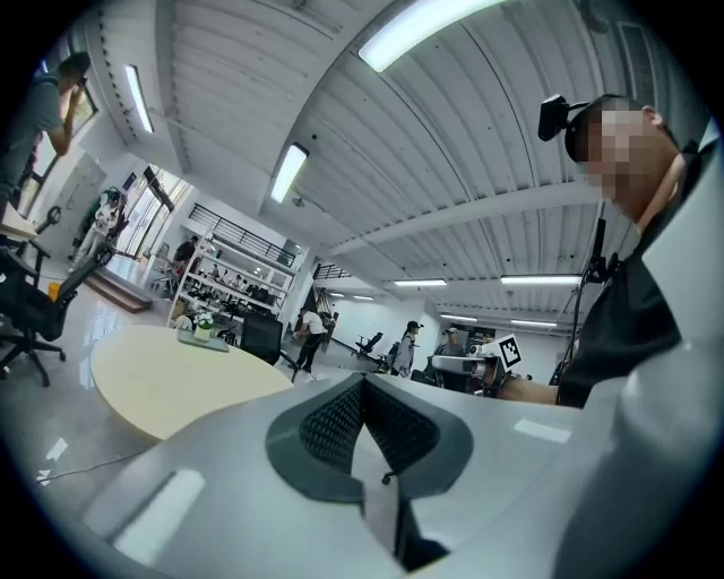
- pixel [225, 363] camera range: 0.77 m
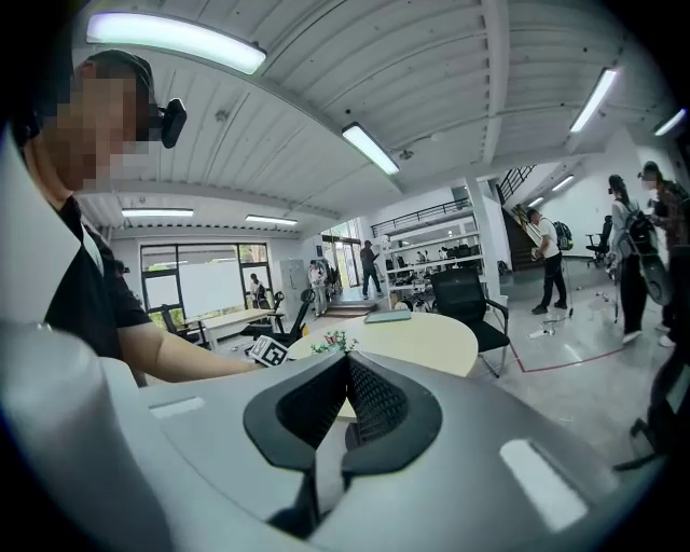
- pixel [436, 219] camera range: 2.77 m
